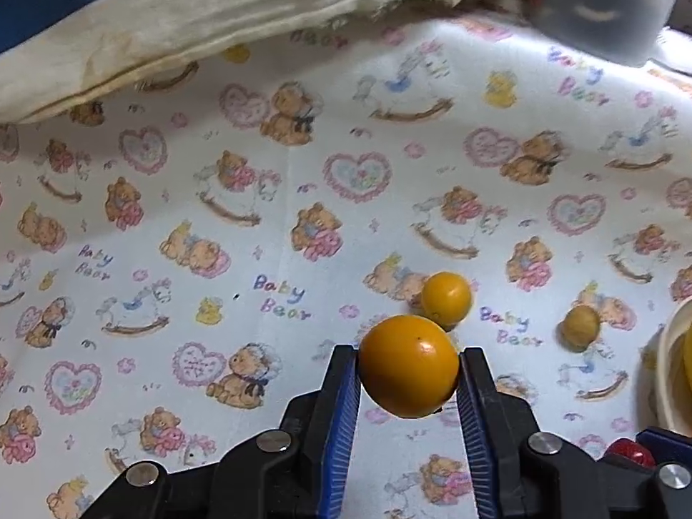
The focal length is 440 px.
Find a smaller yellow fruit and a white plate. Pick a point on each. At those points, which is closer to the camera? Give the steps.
Smaller yellow fruit: pixel (447, 298), depth ≈ 23.0 cm
White plate: pixel (663, 362), depth ≈ 20.6 cm
Compare the depths: 20.6 < 23.0
Closer to the camera: white plate
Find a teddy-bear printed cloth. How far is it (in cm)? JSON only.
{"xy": [120, 269], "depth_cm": 23.4}
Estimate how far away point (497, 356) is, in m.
0.232
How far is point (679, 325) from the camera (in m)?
0.241
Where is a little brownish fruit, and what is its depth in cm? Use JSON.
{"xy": [581, 327], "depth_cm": 23.4}
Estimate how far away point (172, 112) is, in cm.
21.2
